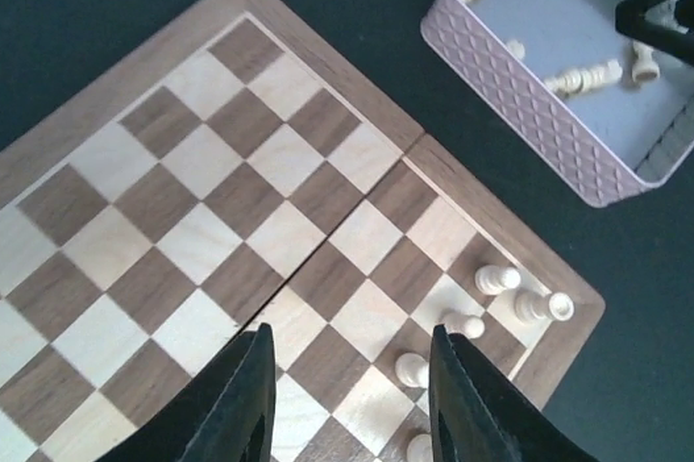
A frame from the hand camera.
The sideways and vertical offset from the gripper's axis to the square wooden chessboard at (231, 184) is 6 cm to the left and 4 cm down.
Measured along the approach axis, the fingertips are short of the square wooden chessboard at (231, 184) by 16 cm.
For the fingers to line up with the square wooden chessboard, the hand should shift 6 cm to the left.
